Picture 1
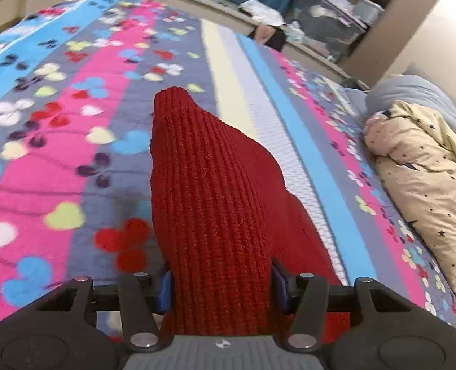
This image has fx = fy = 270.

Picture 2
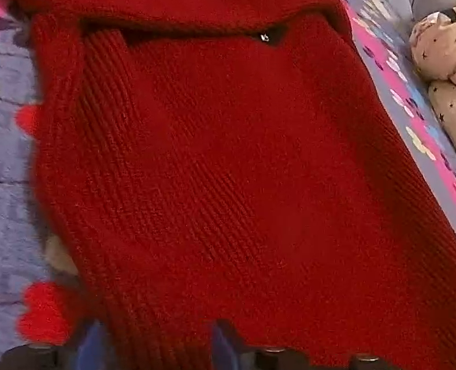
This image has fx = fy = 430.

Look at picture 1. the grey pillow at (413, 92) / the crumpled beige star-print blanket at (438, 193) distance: 464 millimeters
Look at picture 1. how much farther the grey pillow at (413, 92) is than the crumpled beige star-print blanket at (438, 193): 208 millimeters
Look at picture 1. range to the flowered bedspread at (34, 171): 268 millimeters
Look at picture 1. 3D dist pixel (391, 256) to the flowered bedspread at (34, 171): 697 millimeters
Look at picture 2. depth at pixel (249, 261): 253 millimeters
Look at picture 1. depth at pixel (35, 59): 407 millimeters
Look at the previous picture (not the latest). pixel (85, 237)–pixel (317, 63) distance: 2150 millimeters
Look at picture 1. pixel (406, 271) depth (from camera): 527 millimeters
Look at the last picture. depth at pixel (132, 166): 244 millimeters
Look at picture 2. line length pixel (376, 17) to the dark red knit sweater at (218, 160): 1105 millimeters
